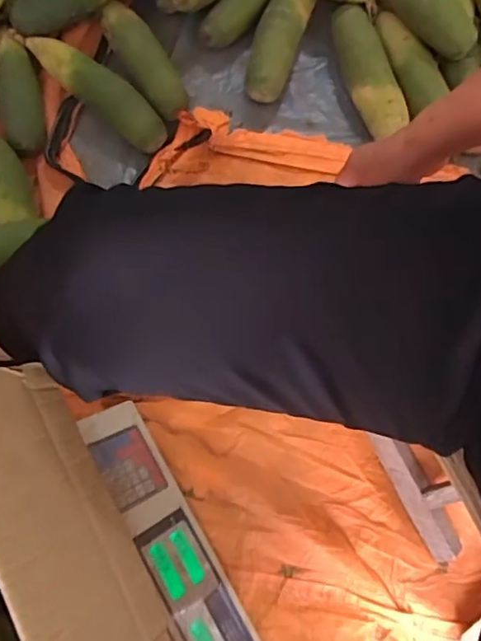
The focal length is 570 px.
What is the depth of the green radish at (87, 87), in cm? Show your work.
Edge pixels: (33, 36), (163, 144)
True span ≈ 21.6 cm
Span in the image = √((163 - 33)² + (144 - 36)²) = 169 px
Depth = focal length × true span / span in the image = 570 × 21.6 / 169 = 72.9 cm
